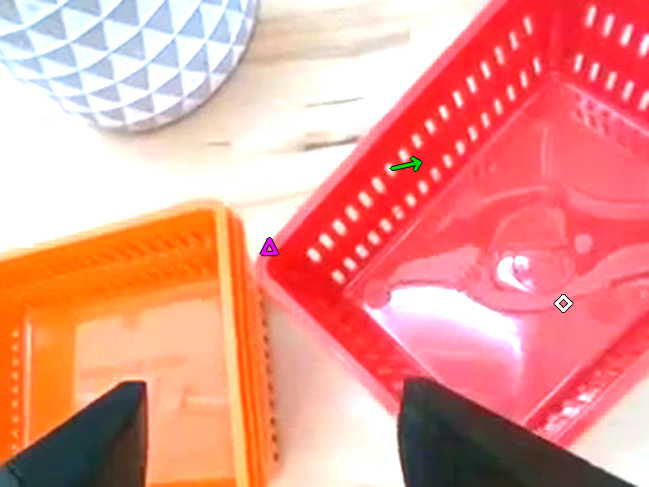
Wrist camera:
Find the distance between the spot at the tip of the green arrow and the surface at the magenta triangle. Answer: ~7.0 centimeters
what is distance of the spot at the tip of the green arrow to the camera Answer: ~28.2 centimeters
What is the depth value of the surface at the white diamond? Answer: ~28.0 centimeters
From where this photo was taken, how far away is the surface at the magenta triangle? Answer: ~26.0 centimeters
